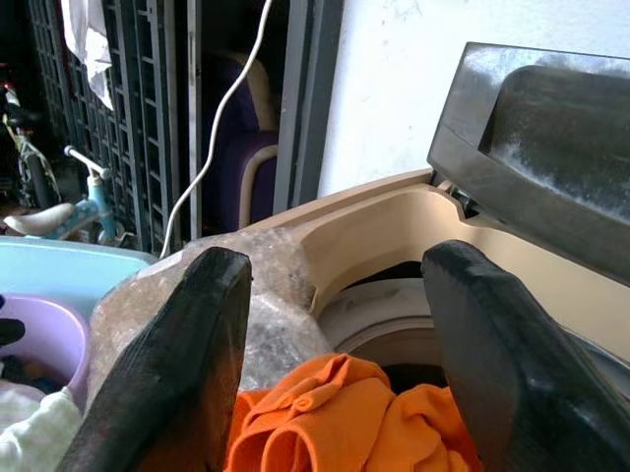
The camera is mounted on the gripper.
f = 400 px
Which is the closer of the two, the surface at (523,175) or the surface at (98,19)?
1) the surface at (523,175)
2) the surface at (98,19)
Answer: 1) the surface at (523,175)
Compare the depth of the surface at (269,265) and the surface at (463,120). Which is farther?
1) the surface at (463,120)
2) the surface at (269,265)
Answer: 1) the surface at (463,120)
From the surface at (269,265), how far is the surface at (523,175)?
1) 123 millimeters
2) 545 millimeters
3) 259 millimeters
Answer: 3) 259 millimeters
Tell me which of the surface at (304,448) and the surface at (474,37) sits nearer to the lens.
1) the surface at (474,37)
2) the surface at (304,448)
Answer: 2) the surface at (304,448)
